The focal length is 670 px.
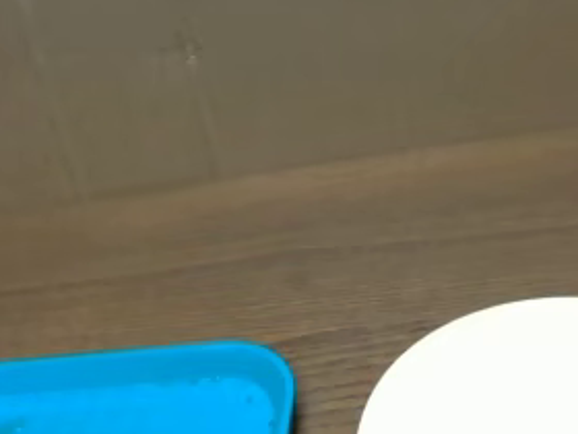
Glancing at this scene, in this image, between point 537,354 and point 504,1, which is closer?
point 537,354

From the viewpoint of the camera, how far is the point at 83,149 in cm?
65.6

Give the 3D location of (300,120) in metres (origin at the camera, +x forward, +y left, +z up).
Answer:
(0.613, -0.011, 0.089)

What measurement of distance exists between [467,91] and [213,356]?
33.3 centimetres

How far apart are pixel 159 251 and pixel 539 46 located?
0.358m

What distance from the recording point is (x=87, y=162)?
0.661m

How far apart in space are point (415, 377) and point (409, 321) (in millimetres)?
77

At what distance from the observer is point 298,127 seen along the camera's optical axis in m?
0.615

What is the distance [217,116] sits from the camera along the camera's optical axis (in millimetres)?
622

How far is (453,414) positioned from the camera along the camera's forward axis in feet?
1.059

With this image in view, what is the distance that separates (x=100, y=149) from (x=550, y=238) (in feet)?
1.386

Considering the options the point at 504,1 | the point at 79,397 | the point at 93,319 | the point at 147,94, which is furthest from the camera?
the point at 147,94

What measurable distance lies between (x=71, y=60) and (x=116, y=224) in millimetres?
158

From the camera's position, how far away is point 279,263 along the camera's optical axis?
0.491 m

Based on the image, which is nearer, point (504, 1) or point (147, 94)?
point (504, 1)

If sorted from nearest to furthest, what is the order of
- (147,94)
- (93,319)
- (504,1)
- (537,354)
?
(537,354), (93,319), (504,1), (147,94)

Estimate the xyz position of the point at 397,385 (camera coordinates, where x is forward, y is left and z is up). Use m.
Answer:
(0.323, -0.052, -0.080)

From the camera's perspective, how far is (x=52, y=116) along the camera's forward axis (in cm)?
64.4

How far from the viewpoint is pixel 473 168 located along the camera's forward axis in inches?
21.93

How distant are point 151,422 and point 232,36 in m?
0.347

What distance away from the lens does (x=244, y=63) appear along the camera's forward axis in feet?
1.956

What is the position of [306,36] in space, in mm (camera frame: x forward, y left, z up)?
(577, -15, 157)

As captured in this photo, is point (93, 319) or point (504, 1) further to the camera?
point (504, 1)
